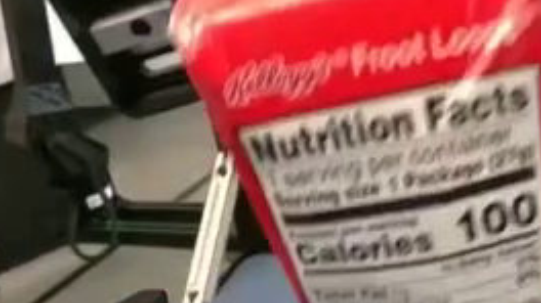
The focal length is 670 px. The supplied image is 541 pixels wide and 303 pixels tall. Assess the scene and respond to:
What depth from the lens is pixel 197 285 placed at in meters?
0.58

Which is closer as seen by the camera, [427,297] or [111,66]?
[427,297]

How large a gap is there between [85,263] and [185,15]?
685 mm

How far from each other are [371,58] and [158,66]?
14.6 cm

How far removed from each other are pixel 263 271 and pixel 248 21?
0.56m

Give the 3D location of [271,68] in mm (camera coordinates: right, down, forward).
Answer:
(0, -9, 78)

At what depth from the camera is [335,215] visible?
0.09 m

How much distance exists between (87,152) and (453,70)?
0.73m

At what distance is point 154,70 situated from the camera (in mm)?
215

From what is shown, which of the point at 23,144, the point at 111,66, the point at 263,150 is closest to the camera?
the point at 263,150

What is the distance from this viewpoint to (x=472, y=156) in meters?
0.08

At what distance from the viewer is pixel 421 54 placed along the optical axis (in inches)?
2.96

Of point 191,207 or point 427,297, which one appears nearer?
point 427,297

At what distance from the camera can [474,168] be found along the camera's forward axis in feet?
0.27

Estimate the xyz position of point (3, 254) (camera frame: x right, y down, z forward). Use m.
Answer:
(-1.057, 0.417, 2.735)

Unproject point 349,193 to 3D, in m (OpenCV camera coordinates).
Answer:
(0.010, 0.005, 0.086)

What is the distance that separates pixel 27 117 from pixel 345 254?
2.327 feet

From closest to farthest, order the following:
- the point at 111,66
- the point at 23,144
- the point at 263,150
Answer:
1. the point at 263,150
2. the point at 111,66
3. the point at 23,144

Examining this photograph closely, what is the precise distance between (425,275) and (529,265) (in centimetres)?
1.5

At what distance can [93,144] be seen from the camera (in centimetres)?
78.7

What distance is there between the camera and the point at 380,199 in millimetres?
86

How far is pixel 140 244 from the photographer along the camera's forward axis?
29.36 inches

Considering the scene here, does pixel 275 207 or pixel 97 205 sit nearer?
pixel 275 207
